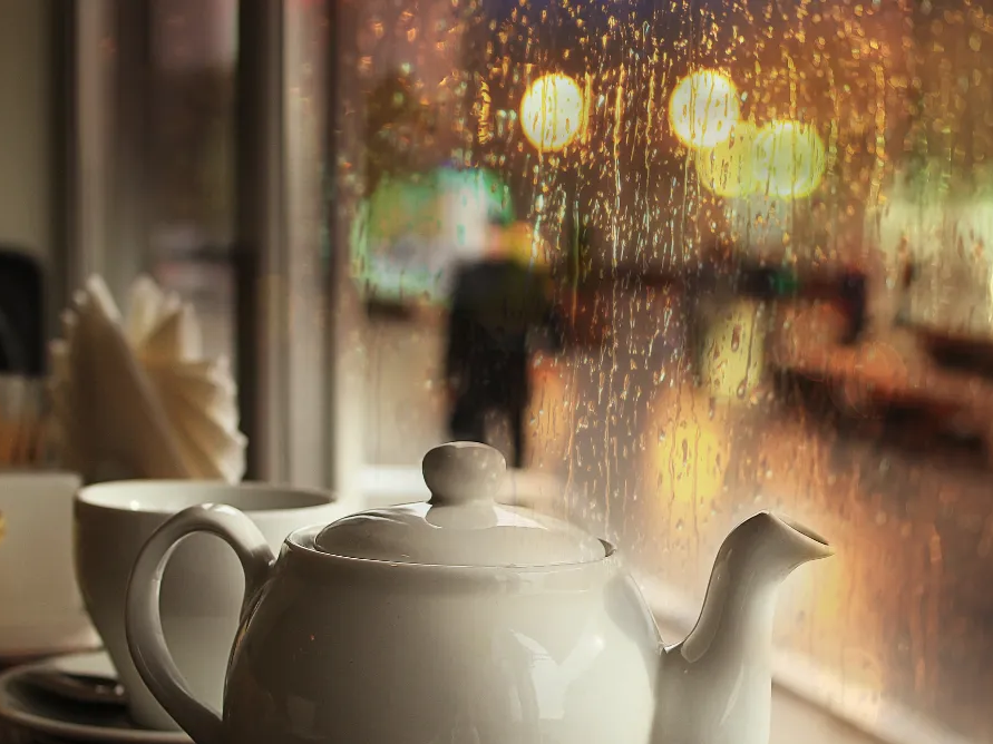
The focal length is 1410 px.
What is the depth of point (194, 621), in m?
0.662
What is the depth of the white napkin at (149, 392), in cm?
99.2
